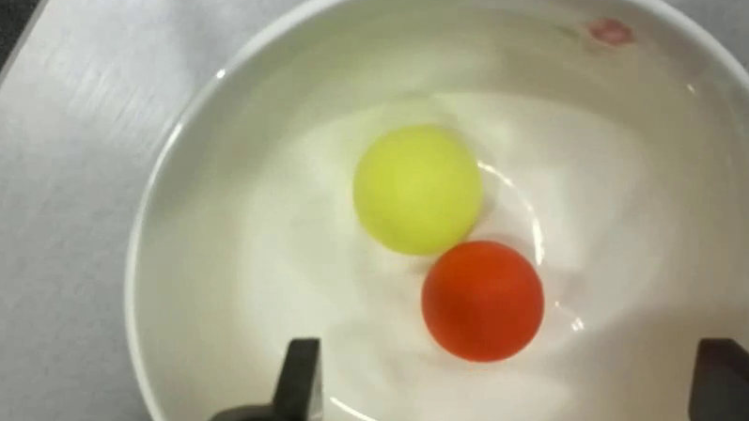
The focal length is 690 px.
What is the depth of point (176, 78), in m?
0.230
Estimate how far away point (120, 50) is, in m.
0.226
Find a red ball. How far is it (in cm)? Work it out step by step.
Location: (483, 301)
Endpoints: (421, 301), (544, 301)
Apparent span = 544 - 421 = 123 px
Physical span ~ 3.8 cm
Distance = focal length * physical span / apparent span = 690 * 3.8 / 123 = 21.3 cm
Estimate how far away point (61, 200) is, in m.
0.244
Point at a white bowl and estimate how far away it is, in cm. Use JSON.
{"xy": [660, 207], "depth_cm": 20.9}
